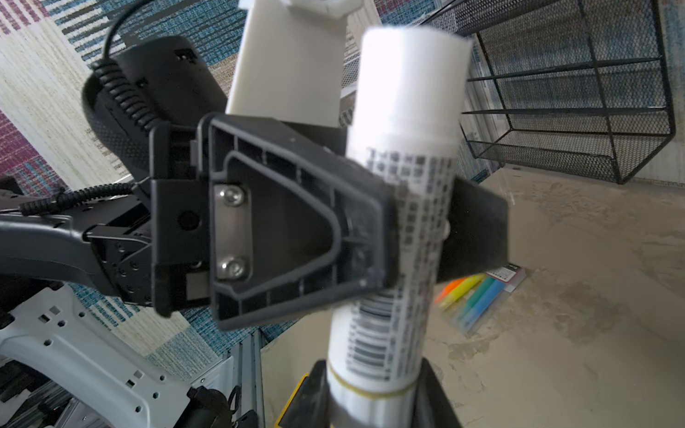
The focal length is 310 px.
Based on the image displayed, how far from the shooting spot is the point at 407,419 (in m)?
0.08

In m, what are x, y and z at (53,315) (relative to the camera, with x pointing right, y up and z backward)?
(-0.288, -0.095, -0.347)

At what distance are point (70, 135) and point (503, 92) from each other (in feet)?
2.77

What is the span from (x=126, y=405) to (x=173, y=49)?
0.36m

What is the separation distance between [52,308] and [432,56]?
0.44 meters

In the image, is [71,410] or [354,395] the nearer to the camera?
[354,395]

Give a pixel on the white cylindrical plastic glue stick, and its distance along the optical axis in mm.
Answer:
(404, 158), 60 mm

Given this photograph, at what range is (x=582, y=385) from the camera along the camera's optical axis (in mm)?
315

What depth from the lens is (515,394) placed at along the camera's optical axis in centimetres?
34.7

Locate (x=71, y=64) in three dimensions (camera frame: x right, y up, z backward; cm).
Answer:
(-44.7, 23.4, -55.4)

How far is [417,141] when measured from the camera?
59mm

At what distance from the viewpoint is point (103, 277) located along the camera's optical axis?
0.740 ft

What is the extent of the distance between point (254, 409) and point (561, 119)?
0.75m

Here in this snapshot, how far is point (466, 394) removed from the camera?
0.38m

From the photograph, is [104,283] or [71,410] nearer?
[104,283]

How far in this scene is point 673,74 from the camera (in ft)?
1.30

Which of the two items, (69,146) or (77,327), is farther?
(69,146)

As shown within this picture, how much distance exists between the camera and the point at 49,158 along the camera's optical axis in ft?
1.90
